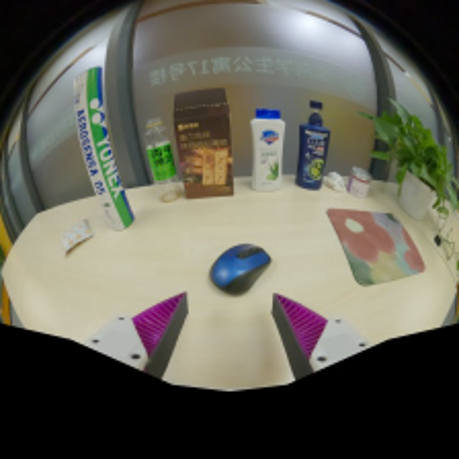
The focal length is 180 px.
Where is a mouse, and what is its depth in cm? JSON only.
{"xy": [238, 269], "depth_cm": 21.9}
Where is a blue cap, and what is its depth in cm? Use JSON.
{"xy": [265, 113], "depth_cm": 32.0}
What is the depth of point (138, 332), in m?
0.082
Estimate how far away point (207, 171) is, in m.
0.386
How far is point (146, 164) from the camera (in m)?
0.586
